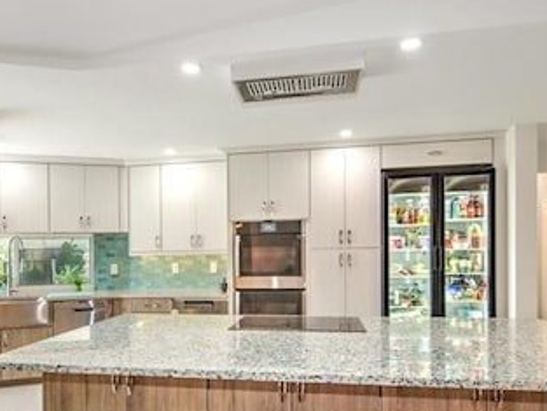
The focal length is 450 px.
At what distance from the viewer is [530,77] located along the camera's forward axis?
284 centimetres

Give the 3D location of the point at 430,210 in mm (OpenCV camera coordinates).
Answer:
(1347, 68, 4061)

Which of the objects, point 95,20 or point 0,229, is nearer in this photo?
point 95,20

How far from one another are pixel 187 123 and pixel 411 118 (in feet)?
5.63

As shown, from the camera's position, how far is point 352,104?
3.28 m

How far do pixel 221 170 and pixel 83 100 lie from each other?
1.97m

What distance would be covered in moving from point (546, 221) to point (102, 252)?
652 centimetres

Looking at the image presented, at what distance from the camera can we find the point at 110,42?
2.44 meters

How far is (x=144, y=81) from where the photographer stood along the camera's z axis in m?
2.71

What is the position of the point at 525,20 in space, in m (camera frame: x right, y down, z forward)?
(1.07, -0.78, 2.12)

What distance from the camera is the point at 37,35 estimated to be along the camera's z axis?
231 cm

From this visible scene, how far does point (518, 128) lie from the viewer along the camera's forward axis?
12.7ft

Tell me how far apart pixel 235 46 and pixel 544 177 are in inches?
255

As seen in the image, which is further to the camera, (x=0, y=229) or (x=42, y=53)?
(x=0, y=229)

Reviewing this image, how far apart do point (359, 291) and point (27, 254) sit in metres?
3.56

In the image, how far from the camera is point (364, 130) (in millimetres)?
3951

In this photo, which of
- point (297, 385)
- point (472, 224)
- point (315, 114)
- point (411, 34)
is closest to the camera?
point (297, 385)

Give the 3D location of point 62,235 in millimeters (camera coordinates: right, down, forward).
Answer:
(-2330, 338, 4824)

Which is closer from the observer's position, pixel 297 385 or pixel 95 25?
pixel 297 385

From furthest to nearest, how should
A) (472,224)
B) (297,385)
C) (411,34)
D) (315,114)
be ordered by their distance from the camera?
1. (472,224)
2. (315,114)
3. (411,34)
4. (297,385)

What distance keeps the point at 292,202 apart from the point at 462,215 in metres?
1.49

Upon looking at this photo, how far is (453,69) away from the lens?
267 cm

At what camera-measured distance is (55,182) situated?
4.71 meters
